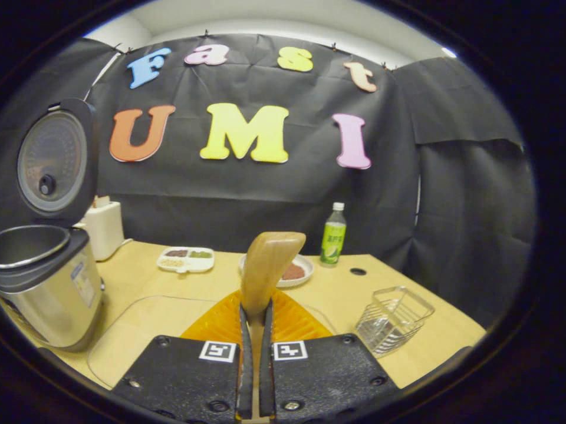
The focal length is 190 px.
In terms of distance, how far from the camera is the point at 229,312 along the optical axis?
9.6 centimetres

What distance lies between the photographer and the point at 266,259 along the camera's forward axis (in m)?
0.10

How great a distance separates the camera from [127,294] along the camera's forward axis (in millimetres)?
252

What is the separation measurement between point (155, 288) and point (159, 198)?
48.1cm

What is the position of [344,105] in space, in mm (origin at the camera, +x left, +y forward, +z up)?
(-340, 786, 606)

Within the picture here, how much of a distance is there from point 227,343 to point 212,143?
774mm

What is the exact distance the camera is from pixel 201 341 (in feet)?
0.19

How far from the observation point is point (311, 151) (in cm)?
77.8

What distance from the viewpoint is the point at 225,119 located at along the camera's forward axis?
0.69 metres

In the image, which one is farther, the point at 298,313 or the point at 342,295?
the point at 342,295

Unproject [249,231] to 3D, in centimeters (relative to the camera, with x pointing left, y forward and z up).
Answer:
(13.6, 75.6, -9.1)

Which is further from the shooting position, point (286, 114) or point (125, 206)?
point (286, 114)

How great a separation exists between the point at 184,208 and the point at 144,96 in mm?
688

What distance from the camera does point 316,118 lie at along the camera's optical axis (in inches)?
30.35

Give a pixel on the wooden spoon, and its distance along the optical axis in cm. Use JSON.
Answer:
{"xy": [270, 268], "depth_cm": 10.1}

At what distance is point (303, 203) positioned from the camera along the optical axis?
78.8 cm

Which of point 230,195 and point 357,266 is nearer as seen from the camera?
point 357,266

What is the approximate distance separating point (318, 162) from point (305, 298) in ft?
2.03

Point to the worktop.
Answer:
[418,341]
